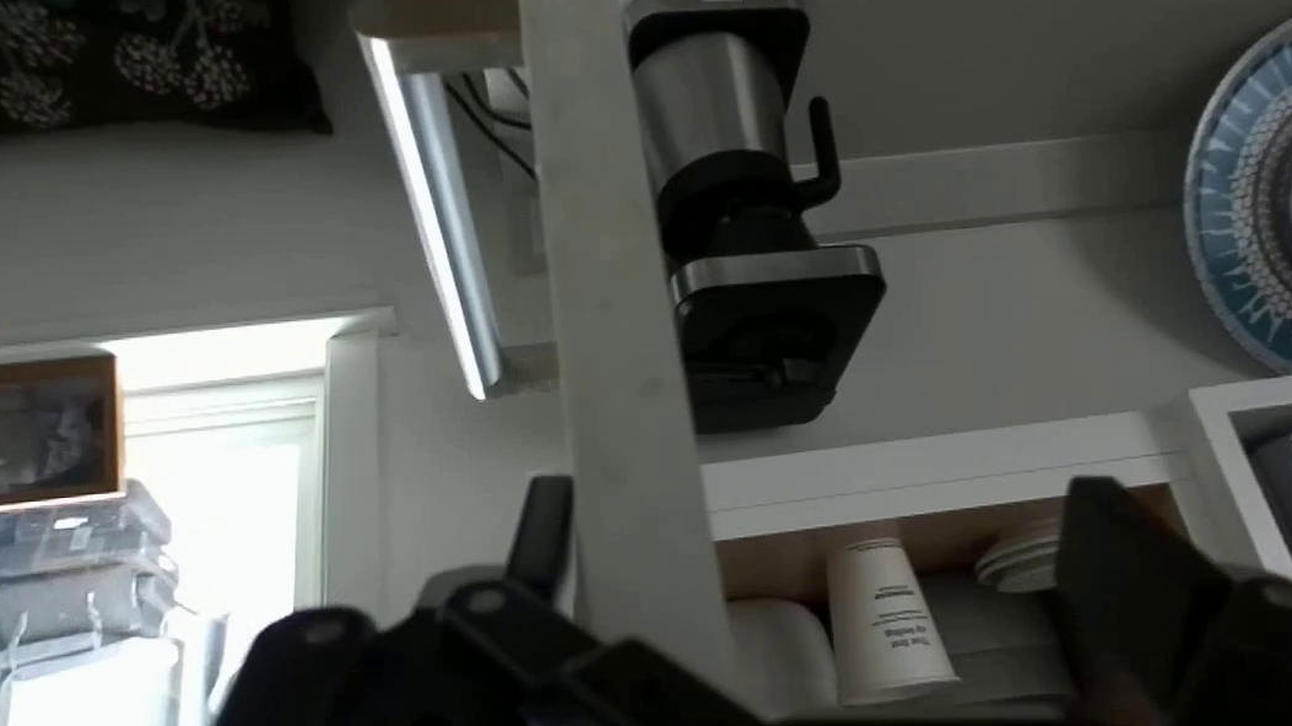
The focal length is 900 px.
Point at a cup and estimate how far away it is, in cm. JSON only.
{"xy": [891, 622], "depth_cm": 56.9}
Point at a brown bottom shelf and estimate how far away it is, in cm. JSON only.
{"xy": [779, 559], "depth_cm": 60.4}
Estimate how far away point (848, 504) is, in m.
0.568
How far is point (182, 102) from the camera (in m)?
1.026
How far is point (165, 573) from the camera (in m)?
0.994
